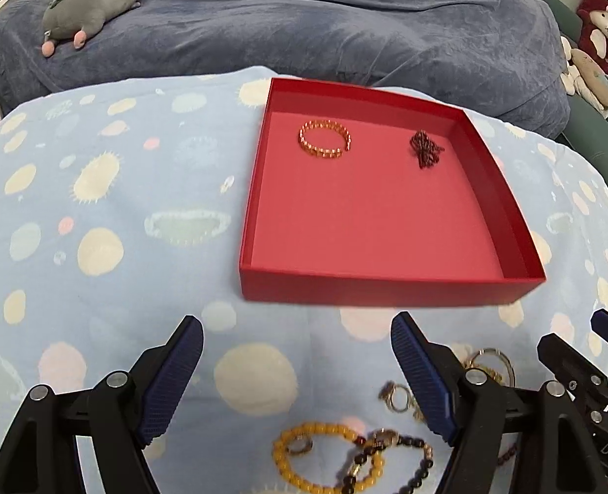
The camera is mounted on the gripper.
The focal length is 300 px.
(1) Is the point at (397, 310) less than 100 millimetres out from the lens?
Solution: No.
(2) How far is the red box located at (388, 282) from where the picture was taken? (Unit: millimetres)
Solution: I'd estimate 180 millimetres.
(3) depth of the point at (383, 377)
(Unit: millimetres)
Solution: About 191 millimetres.
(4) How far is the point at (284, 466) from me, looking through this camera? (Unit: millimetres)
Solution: It's about 151 millimetres away.
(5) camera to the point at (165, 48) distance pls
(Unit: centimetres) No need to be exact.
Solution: It's about 63 centimetres away.
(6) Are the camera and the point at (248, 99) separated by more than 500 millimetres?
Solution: No.
